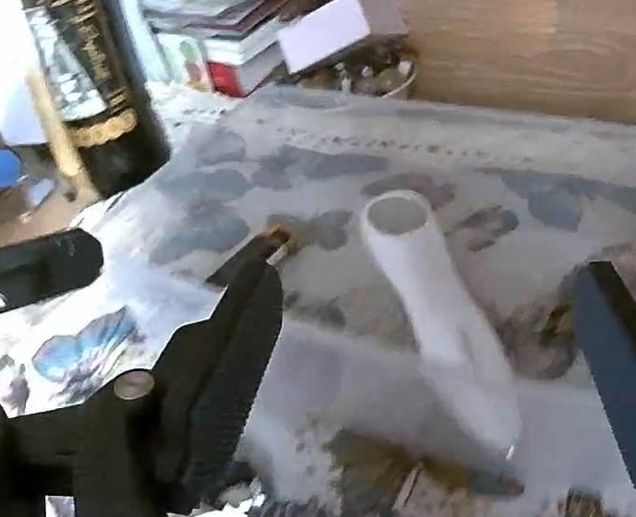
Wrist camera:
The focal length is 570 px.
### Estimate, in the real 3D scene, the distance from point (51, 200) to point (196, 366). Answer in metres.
Around 0.416 metres.

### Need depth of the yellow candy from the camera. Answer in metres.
Yellow candy not found.

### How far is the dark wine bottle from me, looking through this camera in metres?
Around 0.342 metres.

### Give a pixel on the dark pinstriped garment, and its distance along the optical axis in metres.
No dark pinstriped garment visible.

